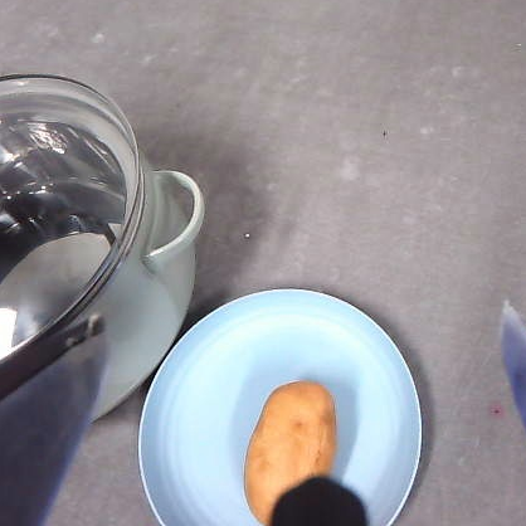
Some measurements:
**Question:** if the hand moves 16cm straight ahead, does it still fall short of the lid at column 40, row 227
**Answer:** yes

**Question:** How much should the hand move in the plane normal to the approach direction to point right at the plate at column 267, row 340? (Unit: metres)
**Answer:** left by 0.033m / down by 0.178m

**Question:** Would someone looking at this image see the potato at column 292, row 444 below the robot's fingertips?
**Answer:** yes

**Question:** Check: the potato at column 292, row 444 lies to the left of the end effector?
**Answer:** yes

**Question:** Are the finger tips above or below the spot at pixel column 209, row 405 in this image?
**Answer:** above

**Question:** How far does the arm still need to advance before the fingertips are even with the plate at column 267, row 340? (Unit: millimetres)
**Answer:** ~270mm

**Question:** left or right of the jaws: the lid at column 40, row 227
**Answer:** left

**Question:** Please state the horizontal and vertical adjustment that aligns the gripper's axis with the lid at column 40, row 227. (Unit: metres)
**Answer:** left by 0.238m / down by 0.115m

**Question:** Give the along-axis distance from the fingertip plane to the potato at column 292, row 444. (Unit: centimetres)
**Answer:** ~17.0cm

